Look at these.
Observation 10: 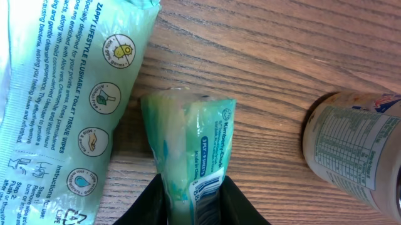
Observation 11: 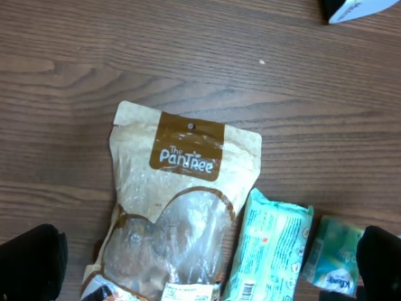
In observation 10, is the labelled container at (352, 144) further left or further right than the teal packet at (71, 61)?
right
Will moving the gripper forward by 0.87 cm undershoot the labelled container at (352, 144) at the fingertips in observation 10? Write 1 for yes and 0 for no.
1
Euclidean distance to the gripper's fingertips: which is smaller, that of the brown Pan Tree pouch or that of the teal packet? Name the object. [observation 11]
the brown Pan Tree pouch
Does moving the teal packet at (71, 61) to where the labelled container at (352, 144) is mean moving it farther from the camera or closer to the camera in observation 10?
farther
